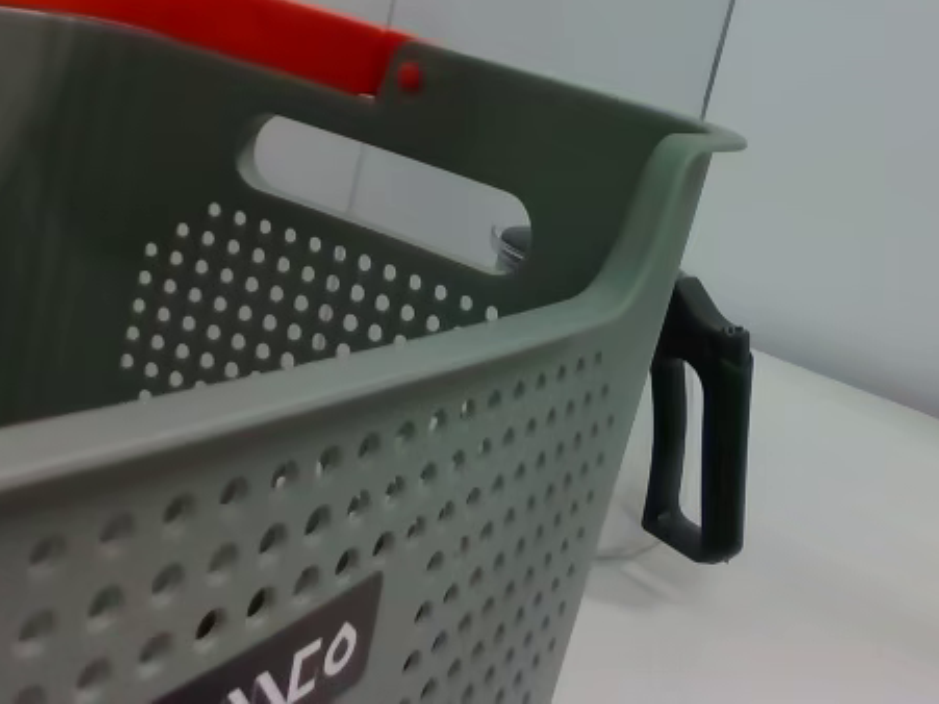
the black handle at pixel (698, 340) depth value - 49 cm
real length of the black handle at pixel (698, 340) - 10 cm
